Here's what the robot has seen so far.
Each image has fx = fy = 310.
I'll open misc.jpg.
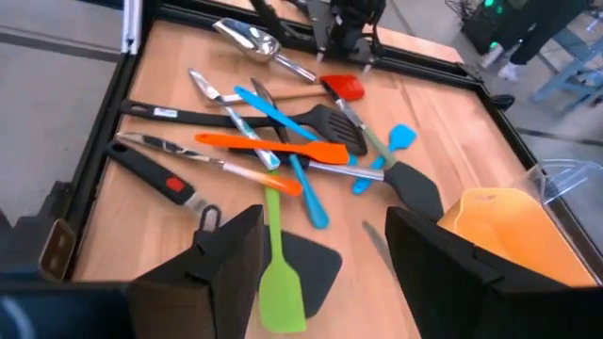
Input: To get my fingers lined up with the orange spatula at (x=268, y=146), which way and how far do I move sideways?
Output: 5.0 centimeters left
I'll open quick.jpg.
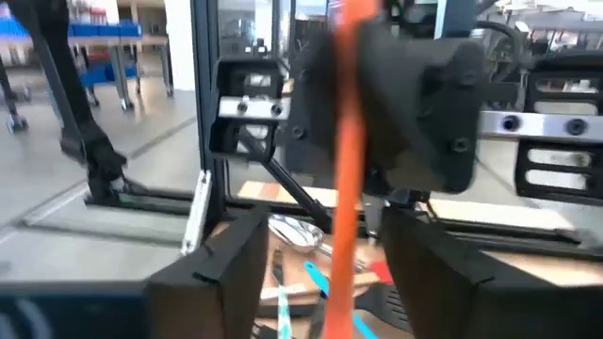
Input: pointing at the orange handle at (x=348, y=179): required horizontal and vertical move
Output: 0.5 centimeters right / 1.7 centimeters up
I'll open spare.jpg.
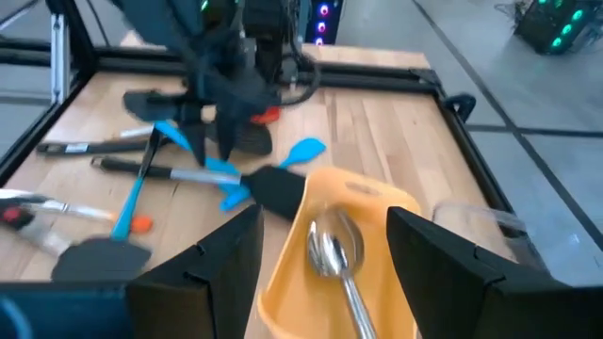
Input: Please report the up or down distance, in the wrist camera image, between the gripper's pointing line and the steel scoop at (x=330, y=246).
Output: 15.8 centimeters down
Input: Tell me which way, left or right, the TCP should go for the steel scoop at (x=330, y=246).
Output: right
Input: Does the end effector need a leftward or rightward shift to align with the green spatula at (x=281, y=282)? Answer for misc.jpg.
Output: left
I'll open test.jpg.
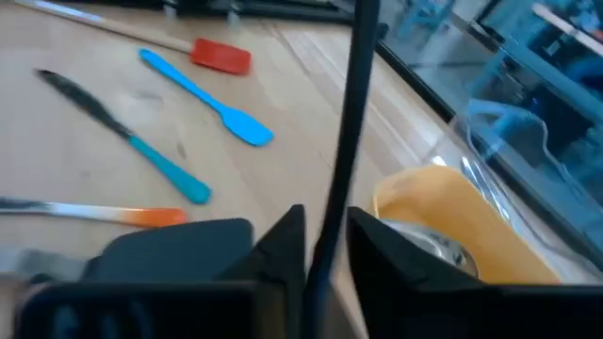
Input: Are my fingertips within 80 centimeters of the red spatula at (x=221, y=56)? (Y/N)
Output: Y
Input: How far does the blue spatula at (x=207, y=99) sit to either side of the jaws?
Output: 12.7 centimeters left
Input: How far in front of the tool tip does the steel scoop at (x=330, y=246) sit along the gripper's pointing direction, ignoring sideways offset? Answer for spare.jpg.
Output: about 21.0 centimeters
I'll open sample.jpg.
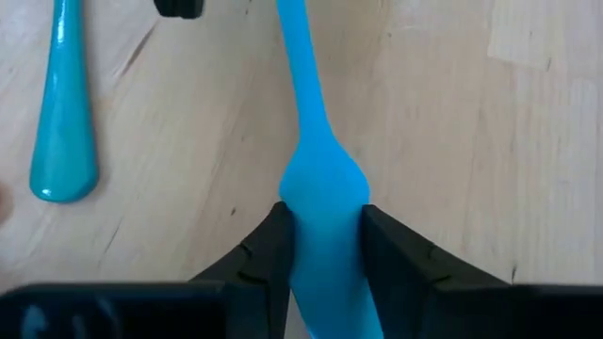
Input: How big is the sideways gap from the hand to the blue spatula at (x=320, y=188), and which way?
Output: 0.4 centimeters left
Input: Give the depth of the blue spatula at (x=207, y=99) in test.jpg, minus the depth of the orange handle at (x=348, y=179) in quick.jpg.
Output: 28.2 centimeters
